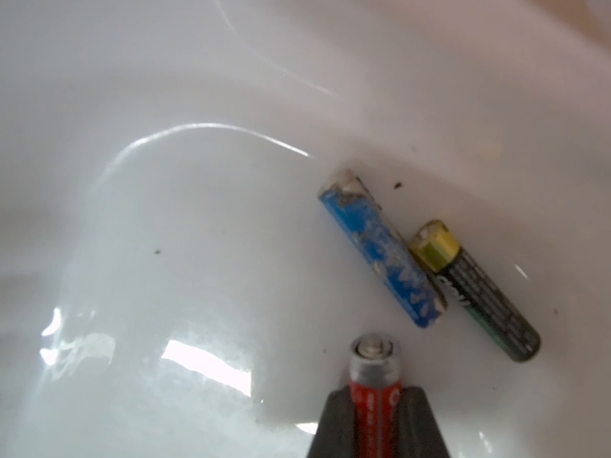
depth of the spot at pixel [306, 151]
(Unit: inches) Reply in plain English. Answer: The range from the camera to the spot at pixel [306, 151] is 3.4 in.
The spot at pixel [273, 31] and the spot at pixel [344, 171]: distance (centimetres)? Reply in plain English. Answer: Going straight from the spot at pixel [273, 31] to the spot at pixel [344, 171] covers 3.5 cm.
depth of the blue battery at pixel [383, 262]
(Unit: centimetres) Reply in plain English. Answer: The blue battery at pixel [383, 262] appears at a camera distance of 8.0 cm.
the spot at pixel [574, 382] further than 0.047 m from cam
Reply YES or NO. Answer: YES
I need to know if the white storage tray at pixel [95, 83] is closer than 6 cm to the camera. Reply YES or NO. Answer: NO
